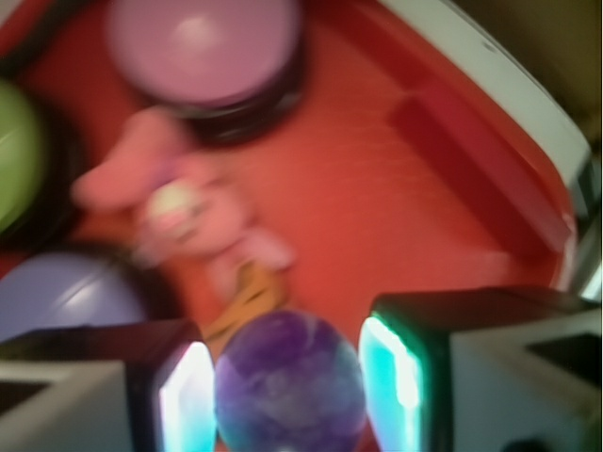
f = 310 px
Find the distance between point (408, 55) and the camera. Report lengths in inches. No need to be exact. Number only. -> 5
How far would I have to move to get from point (408, 55) to point (125, 285) in a straight line in inches? No need to be exact. Number only. -> 6
If I'm looking through this camera, how far away is point (28, 148) in inches? No need to be exact. Number only. -> 4
Identify the one closer to the camera: point (51, 93) or point (24, 216). -> point (24, 216)
How far are point (51, 93) and point (409, 169) from each other in inches? No need to be exact. Number only. -> 6
what is distance of point (524, 257) to the camera
Report lengths in inches. No need to be exact. Number only. -> 5
Camera-to-point (125, 285) range in inches? No need to be exact. Number only. -> 4
what depth is point (409, 169) at
Report lengths in inches. No need to be exact. Number only. -> 5
